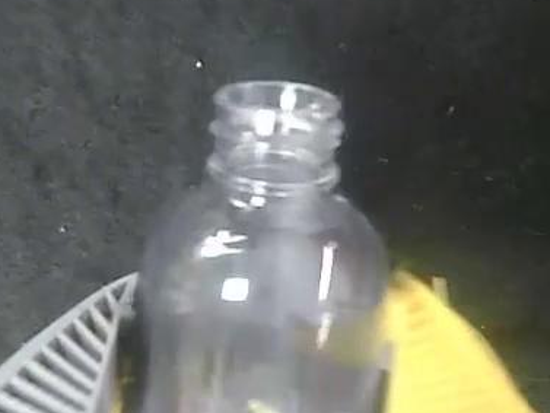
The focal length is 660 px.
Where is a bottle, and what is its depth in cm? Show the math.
Pixel: (263, 288)
Endpoints: (145, 321), (377, 321)
Size in the image = 377 - 145 = 232 px
Physical size ≈ 3.9 cm
Depth = focal length * physical size / size in the image = 660 * 3.9 / 232 = 11.1 cm
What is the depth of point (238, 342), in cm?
10.5
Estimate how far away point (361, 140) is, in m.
0.134
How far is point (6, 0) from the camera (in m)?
0.132
